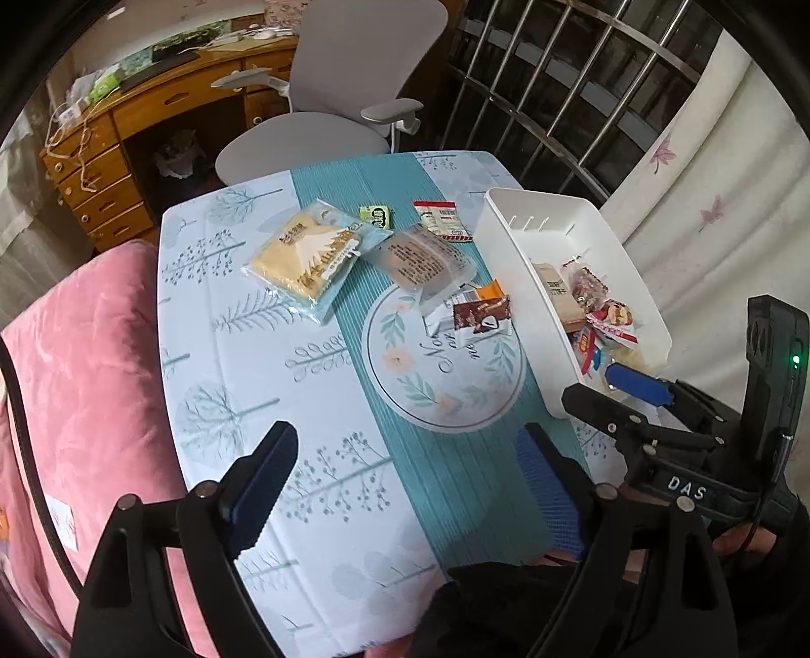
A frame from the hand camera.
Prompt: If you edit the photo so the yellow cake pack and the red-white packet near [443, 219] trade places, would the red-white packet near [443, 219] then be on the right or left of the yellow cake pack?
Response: Left

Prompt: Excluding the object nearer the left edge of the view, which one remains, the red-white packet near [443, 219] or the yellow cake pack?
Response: The red-white packet

